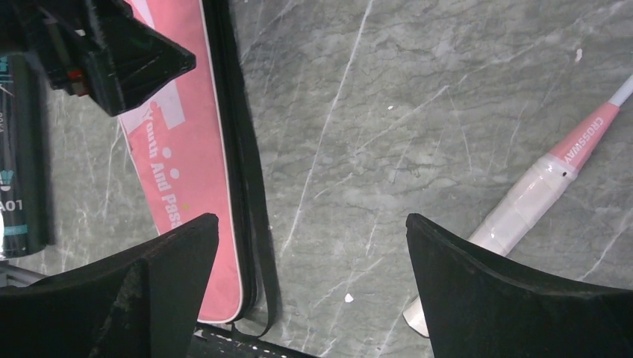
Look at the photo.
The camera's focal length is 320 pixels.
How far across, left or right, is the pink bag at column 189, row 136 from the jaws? Probably 13.5 cm to the left.
